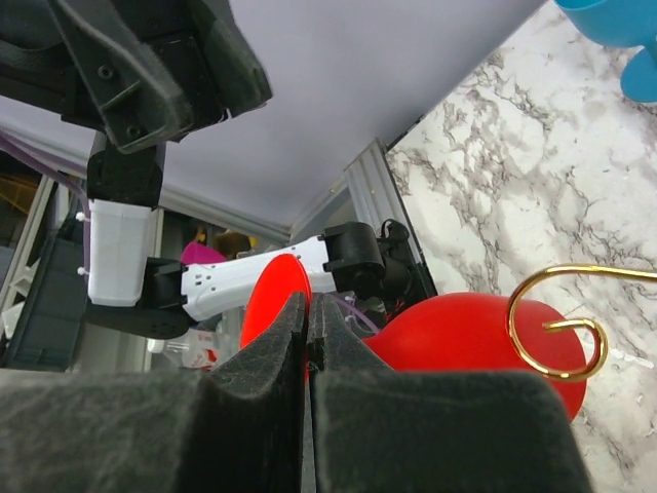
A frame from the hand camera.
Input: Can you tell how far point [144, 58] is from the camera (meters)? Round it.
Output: It's roughly 0.16 m from the lens.
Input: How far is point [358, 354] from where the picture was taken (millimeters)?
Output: Somewhere near 87 mm.
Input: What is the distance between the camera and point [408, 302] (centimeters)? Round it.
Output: That's 58 cm.
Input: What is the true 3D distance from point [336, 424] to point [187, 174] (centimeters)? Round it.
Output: Estimated: 77 cm.
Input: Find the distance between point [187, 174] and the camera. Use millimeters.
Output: 740 mm, roughly.
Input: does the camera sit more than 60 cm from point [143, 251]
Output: nope
